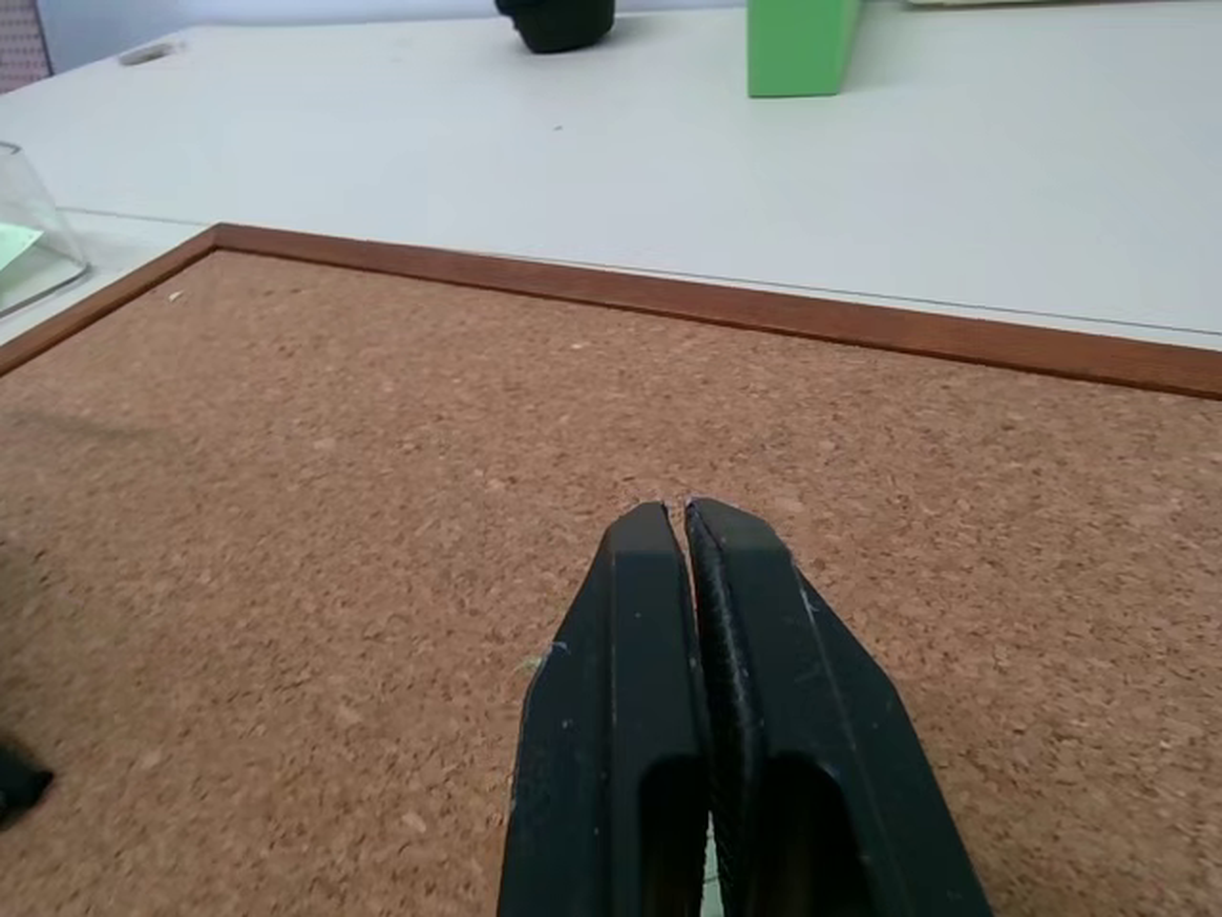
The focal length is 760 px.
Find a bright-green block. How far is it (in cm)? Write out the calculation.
Location: (799, 39)
Edges: (749, 48), (850, 48)
Size in pixels = 850 - 749 = 101 px
Actual size ≈ 5.0 cm
Distance = focal length · actual size / size in pixels = 760 · 5.0 / 101 = 37.6 cm
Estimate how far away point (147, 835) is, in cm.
12.3
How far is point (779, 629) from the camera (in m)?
0.069
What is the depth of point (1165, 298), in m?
0.213
